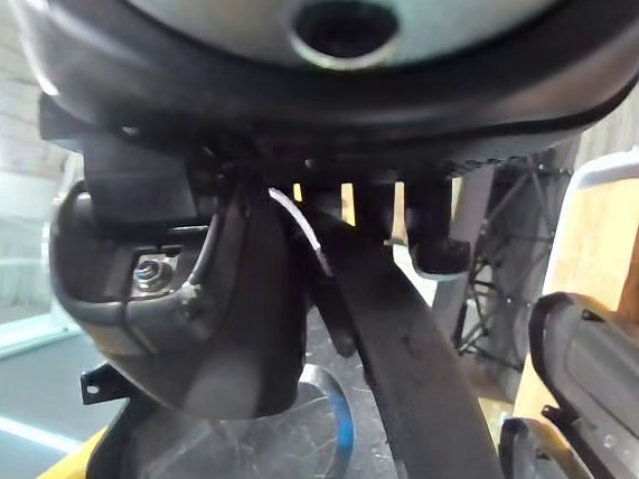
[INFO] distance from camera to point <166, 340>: 5.5 centimetres.
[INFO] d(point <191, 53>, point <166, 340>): 4.4 centimetres.
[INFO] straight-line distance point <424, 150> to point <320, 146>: 2.0 centimetres.
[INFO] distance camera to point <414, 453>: 6.7 centimetres.
